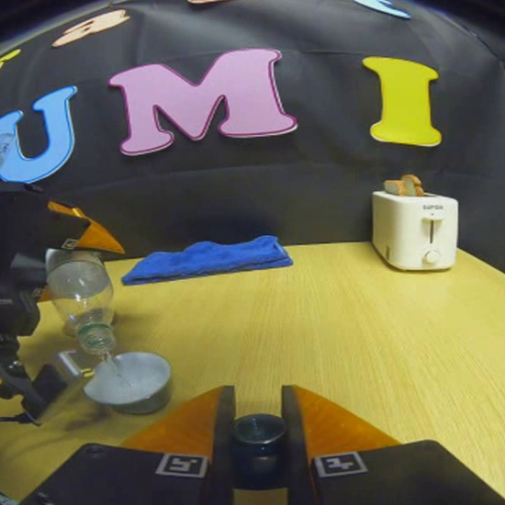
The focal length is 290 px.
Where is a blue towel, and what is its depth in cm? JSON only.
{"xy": [207, 257], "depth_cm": 64.0}
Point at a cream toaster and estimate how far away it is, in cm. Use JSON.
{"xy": [415, 218], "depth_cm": 45.0}
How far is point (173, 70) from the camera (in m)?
0.46
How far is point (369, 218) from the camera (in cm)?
66.2
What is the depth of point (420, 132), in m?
0.52
